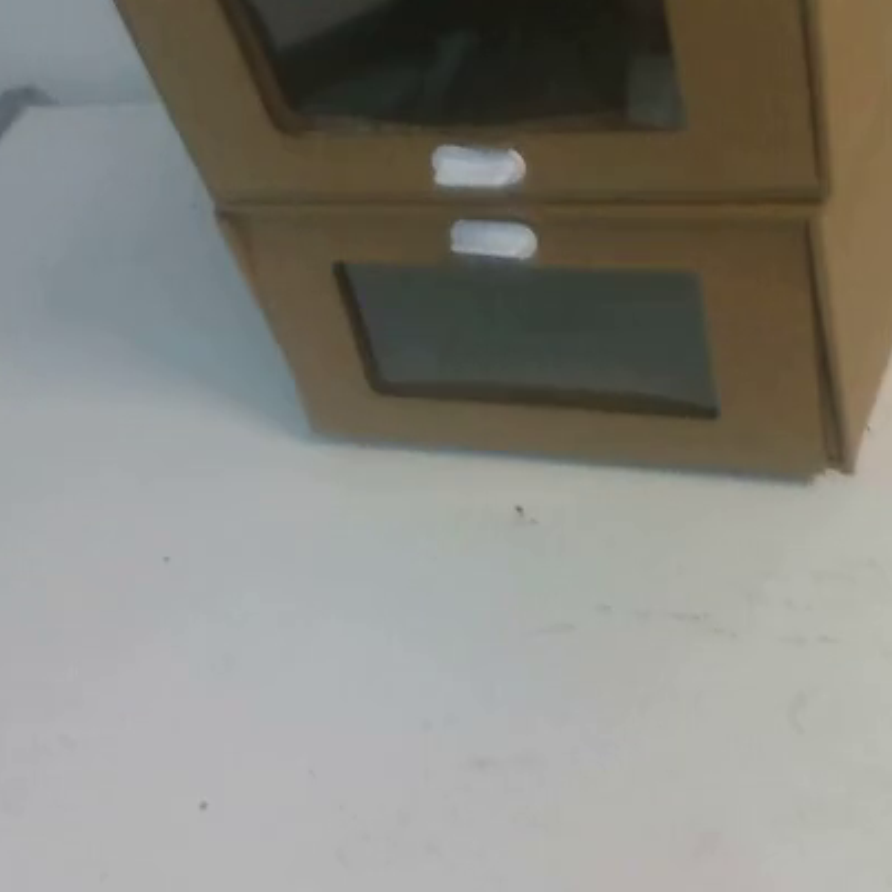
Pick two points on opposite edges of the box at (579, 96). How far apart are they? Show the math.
Real span ≈ 27.4 cm
Opposite edges: (163, 96), (877, 96)
Span in the image = 877 - 163 = 714 px
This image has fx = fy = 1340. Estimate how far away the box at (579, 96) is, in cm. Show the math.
Depth = focal length · real span / span in the image = 1340 · 27.4 / 714 = 51.4 cm
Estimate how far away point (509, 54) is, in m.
0.475
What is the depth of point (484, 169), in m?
0.502
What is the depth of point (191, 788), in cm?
55.1
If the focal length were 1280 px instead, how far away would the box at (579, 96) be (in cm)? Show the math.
Depth = focal length · real span / span in the image = 1280 · 27.4 / 714 = 49.1 cm
